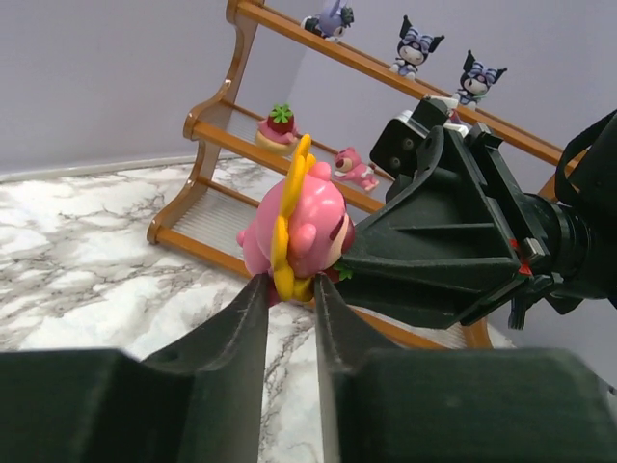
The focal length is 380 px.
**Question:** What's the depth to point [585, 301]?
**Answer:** 624 mm

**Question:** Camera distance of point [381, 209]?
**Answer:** 173 mm

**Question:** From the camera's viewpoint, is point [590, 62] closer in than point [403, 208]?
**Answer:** No

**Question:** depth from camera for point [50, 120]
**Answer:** 501 mm

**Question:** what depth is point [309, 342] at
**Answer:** 457 mm

